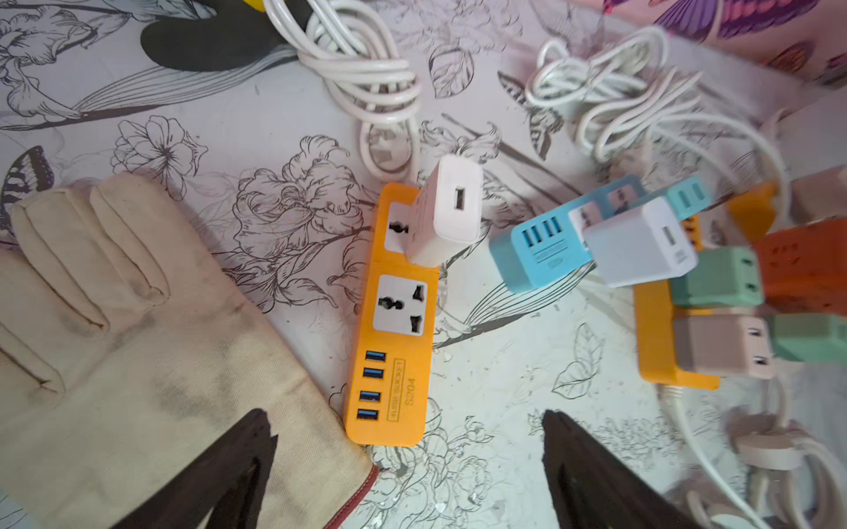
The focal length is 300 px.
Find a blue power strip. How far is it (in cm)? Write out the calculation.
Location: (536, 252)
Endpoints: (561, 205), (586, 262)
Apparent span = √((586 − 561)² + (262 − 205)²) = 62 px
Real span ≈ 4.8 cm
Depth = focal length × real span / apparent span = 300 × 4.8 / 62 = 23.2 cm
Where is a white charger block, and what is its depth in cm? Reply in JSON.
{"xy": [639, 247], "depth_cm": 21.6}
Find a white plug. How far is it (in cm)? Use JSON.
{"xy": [448, 203], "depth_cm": 15.4}
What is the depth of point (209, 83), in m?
0.222
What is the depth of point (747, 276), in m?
0.217
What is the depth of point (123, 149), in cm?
19.9
